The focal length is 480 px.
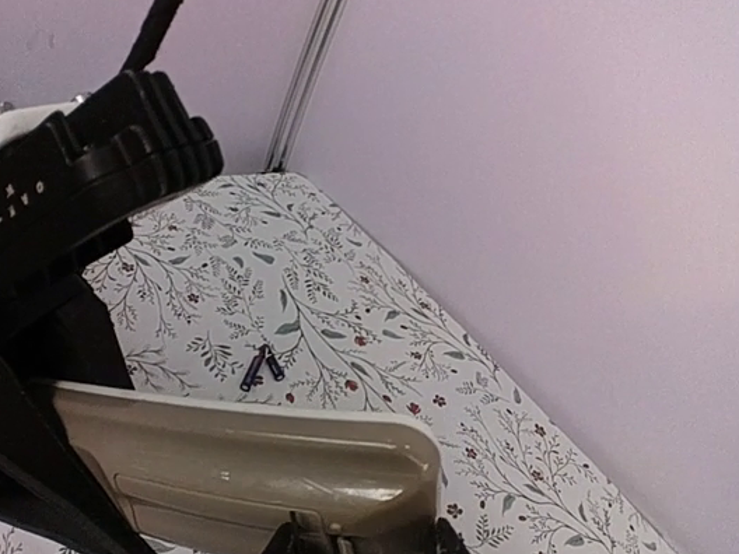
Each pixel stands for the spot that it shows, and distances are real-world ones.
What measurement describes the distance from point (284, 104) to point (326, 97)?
0.291ft

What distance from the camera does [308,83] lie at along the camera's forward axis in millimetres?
804

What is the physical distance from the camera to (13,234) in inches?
2.80

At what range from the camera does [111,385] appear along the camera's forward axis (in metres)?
0.128

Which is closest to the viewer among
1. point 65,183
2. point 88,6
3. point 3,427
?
point 65,183

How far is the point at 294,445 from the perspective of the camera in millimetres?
92

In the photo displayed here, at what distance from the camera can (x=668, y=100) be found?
1.442 feet

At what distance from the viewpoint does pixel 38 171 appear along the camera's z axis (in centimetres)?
6.6

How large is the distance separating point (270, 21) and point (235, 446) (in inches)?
30.09

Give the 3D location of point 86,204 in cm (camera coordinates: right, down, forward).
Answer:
(-4.6, -1.2, 6.7)

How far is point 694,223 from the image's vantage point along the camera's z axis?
44.4 centimetres

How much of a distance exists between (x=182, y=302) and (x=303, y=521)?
17.93 inches

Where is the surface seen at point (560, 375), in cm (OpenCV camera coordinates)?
(25.2, 12.8, 58.4)

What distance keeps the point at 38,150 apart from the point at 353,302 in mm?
559

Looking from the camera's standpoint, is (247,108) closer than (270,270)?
No

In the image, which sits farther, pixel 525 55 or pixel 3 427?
pixel 525 55

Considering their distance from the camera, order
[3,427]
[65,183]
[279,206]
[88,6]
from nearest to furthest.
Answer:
[65,183] → [3,427] → [88,6] → [279,206]

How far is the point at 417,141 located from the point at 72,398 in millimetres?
641

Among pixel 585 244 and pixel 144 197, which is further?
pixel 585 244

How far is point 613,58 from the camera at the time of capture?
47.2 centimetres

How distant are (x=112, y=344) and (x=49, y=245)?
0.071m

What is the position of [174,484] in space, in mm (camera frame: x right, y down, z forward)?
(-45, 48, 96)

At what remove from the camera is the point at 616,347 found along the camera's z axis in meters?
0.528
